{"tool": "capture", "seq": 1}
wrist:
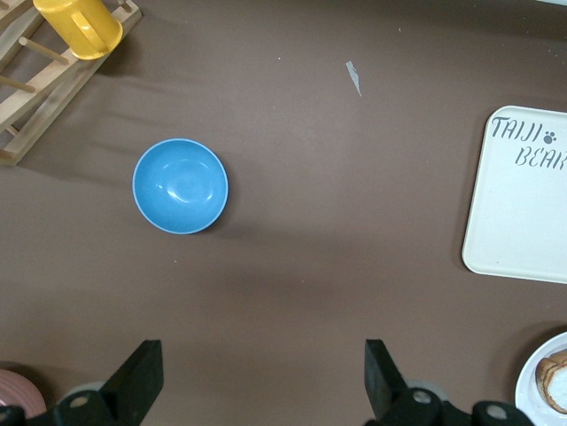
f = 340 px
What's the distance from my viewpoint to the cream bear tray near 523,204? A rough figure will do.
It's 55 cm away.
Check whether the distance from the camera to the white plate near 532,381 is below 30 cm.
no
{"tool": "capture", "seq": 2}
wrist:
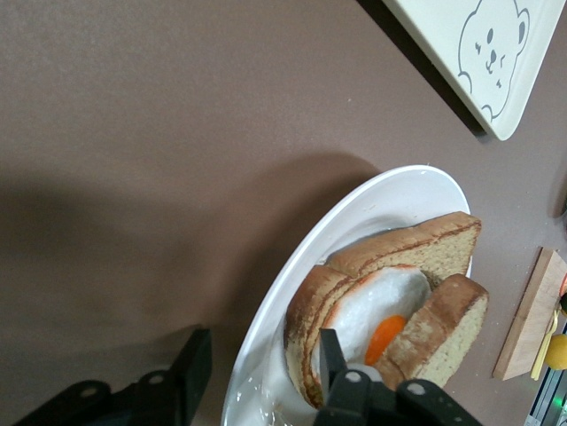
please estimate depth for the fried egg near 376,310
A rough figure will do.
The camera is 18 cm from the fried egg near 376,310.
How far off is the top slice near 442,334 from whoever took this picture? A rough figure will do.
Estimated at 16 cm.
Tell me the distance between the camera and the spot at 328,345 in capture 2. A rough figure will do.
Estimated at 14 cm.
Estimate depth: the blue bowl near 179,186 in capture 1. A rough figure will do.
Depth: 53 cm.
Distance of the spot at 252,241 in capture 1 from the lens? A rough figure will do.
Looks like 55 cm.
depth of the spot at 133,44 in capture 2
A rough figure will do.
The camera is 11 cm from the spot at 133,44 in capture 2.
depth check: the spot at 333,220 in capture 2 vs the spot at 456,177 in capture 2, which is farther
The farther one is the spot at 456,177 in capture 2.
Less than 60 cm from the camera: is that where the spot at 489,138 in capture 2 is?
yes
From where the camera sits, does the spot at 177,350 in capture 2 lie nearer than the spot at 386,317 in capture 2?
yes
